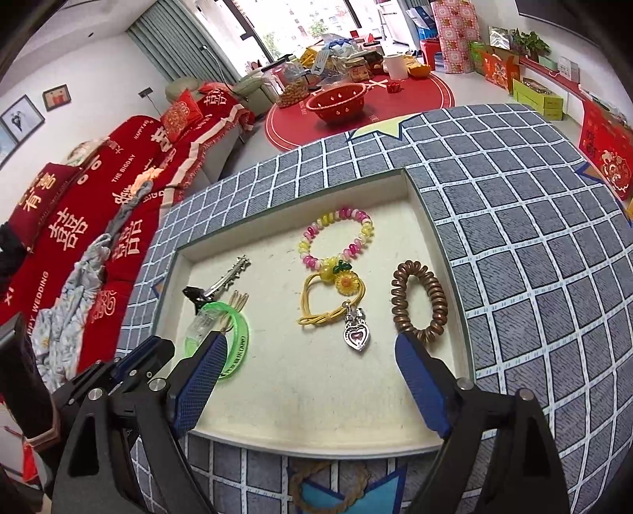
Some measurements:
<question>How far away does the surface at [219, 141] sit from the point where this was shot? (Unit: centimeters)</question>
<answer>147 centimeters</answer>
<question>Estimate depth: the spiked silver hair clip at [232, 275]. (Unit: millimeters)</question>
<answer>251 millimeters</answer>
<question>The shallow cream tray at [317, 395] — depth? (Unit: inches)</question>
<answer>6 inches</answer>
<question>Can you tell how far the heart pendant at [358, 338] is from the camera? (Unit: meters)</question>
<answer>0.16 meters</answer>
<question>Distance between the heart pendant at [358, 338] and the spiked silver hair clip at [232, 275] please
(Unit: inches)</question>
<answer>6 inches</answer>
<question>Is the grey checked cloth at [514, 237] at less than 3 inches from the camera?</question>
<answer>no</answer>
